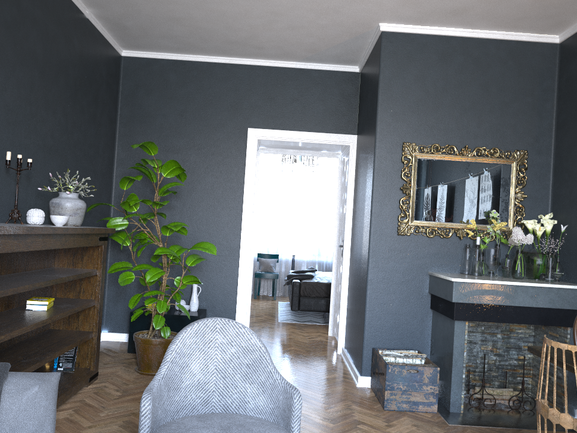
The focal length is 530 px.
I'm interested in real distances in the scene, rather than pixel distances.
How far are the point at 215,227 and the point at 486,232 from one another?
2639 millimetres

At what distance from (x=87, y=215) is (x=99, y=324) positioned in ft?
3.97

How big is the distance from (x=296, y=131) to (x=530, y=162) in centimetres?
228

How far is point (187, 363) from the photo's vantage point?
7.49 ft

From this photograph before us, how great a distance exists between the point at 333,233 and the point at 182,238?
16.2 ft

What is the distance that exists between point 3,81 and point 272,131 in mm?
2736

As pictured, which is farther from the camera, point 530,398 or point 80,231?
point 530,398

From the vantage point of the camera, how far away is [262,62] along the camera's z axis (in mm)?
5523

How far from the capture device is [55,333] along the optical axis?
3893mm

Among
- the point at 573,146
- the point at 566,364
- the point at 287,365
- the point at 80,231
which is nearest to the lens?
the point at 566,364

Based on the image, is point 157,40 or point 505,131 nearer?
point 505,131

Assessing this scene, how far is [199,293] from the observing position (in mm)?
5452

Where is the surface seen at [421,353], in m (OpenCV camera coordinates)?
(1.06, 1.09, 4.19)

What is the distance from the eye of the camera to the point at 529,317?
3.78m

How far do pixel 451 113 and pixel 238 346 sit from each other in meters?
2.96

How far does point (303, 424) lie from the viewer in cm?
337

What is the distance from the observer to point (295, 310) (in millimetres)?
7191

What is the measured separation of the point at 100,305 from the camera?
403 cm

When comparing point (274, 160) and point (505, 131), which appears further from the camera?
point (274, 160)

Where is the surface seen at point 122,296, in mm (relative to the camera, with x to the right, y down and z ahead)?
(-1716, 826, 5438)

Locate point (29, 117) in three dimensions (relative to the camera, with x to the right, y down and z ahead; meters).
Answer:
(-1.77, -0.68, 3.60)

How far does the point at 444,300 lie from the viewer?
401cm

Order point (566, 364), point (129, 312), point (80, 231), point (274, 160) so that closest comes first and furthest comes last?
point (566, 364) < point (80, 231) < point (129, 312) < point (274, 160)
